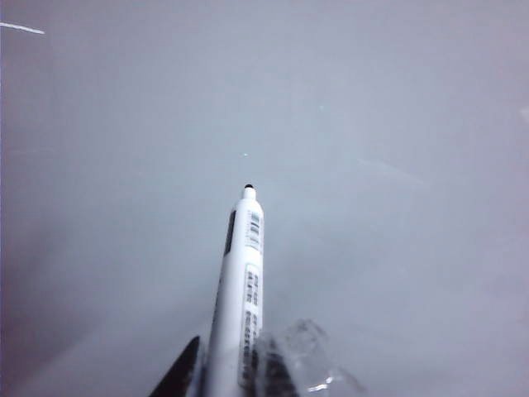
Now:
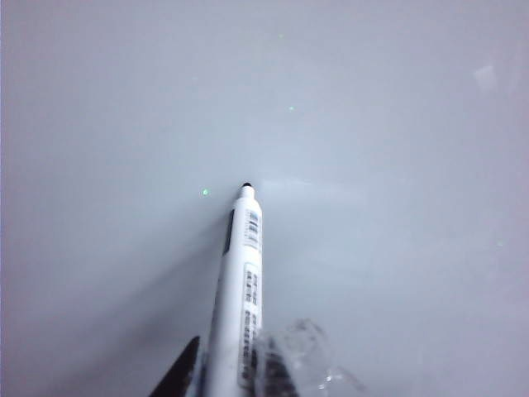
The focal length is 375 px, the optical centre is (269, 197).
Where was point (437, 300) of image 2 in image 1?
out of view
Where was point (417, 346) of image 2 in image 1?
out of view
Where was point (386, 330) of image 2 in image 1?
out of view
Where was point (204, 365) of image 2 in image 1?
on the gripper
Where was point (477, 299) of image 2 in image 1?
out of view
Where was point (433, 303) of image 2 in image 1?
out of view
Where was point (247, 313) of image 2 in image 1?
on the gripper
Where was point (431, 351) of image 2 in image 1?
out of view
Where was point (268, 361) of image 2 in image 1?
on the gripper
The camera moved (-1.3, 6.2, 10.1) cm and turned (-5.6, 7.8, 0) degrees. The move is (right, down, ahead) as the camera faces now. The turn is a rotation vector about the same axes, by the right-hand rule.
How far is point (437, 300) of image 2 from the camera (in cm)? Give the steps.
Match in image 1: out of view, so can't triangulate
Depth ~ 16.5 cm
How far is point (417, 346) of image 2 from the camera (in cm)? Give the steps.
Match in image 1: out of view, so can't triangulate
Depth ~ 17.4 cm
